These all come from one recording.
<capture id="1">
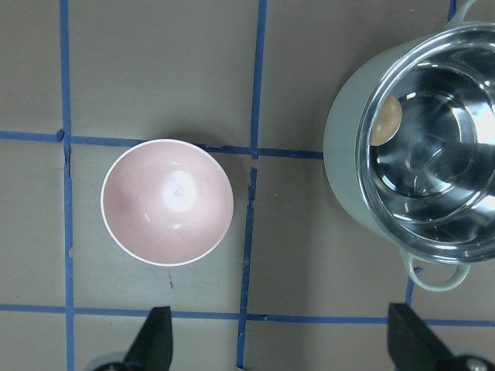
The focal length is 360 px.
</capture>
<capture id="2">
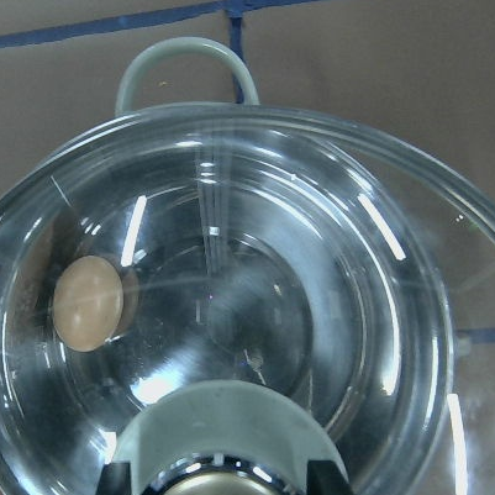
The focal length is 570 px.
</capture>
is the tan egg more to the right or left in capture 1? Right
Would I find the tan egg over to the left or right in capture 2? Left
